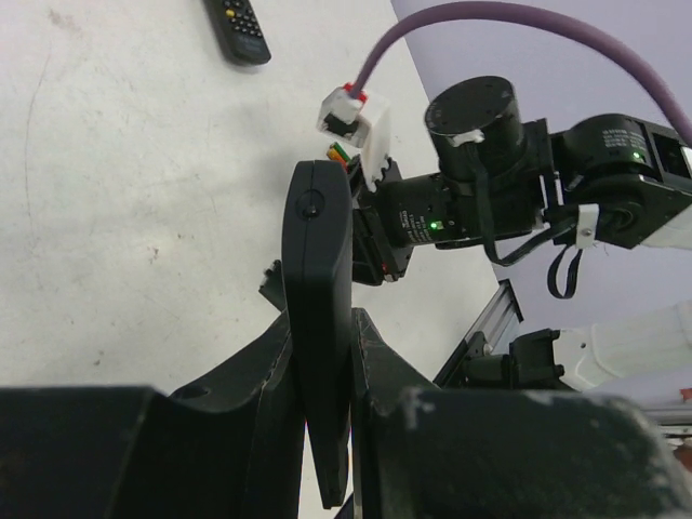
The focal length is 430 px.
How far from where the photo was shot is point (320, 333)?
87 millimetres

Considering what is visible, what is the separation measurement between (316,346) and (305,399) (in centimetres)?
2.1

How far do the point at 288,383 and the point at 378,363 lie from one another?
20 mm

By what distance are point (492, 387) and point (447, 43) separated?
591 millimetres

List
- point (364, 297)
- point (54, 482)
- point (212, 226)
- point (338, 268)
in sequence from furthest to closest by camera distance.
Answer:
point (364, 297) → point (212, 226) → point (338, 268) → point (54, 482)

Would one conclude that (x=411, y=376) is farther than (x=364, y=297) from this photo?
No

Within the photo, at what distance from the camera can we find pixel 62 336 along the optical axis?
0.808ft

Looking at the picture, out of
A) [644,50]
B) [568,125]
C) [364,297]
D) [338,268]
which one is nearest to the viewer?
[338,268]

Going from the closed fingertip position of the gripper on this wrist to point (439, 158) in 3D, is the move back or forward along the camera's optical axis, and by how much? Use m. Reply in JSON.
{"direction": "forward", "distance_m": 0.129}

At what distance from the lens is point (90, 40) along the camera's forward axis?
0.999 ft

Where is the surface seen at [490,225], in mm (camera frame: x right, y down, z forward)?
(102, -27, 295)

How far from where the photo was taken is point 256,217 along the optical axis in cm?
38.6

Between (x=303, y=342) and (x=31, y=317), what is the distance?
224 millimetres

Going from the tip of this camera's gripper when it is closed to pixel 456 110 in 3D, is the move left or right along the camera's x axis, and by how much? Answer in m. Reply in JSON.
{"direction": "right", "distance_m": 0.074}

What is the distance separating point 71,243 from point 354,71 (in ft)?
1.50

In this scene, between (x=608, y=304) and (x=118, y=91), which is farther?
(x=608, y=304)

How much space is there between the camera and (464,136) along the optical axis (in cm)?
25.0

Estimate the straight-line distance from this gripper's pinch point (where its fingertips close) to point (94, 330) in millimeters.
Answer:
188

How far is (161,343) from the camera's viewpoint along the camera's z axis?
0.955ft

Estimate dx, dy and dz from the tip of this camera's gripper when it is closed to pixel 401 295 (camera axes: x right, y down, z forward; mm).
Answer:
(79, 23, 393)

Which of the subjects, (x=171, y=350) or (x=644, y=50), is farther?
(x=644, y=50)

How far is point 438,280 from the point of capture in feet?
2.08

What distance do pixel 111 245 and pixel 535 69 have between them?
701 millimetres

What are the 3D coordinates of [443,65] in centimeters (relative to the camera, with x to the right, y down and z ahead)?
(18.2, -36.2, 76.8)

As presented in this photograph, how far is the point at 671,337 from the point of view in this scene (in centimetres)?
42.2

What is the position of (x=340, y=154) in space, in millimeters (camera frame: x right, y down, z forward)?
(-4, -130, 502)

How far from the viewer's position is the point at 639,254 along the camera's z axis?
0.72 metres
